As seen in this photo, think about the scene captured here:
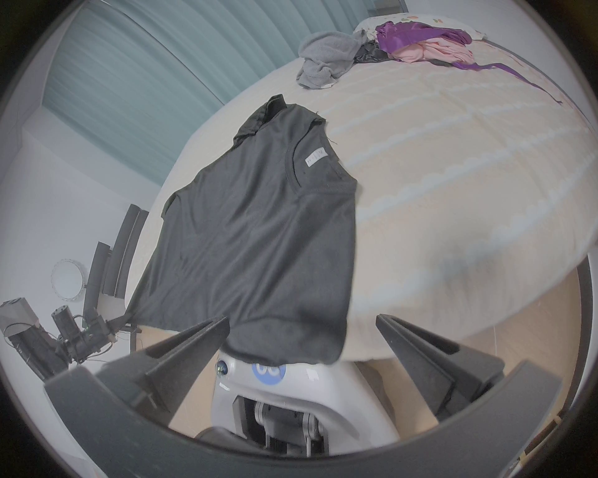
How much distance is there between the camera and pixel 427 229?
11.4cm

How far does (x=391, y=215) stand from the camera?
13.4cm

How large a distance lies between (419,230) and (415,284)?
4.6cm

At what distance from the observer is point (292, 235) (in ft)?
0.574

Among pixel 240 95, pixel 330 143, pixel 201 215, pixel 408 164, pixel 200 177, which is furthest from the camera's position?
pixel 240 95

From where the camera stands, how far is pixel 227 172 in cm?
31.9

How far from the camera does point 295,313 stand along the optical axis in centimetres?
14.1

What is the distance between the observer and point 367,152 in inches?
6.80

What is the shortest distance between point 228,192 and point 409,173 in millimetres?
283

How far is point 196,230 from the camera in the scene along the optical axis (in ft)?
0.959

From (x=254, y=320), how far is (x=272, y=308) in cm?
2.6

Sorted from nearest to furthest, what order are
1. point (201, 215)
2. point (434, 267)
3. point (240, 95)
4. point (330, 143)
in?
point (434, 267), point (330, 143), point (201, 215), point (240, 95)

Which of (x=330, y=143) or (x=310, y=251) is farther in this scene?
(x=330, y=143)

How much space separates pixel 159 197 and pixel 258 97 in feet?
2.472

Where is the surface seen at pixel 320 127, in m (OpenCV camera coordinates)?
(0.036, -0.181, 0.229)

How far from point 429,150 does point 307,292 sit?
0.201 m

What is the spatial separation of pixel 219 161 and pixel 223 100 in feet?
4.640

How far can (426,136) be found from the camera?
0.140 meters

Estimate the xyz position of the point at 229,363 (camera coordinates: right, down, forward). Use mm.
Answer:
(-172, 306, 320)

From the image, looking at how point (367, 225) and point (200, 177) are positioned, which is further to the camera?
point (200, 177)

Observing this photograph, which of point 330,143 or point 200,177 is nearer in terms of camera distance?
point 330,143

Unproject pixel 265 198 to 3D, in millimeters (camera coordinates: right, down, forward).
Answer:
(-46, -57, 220)

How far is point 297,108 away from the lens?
0.282 m
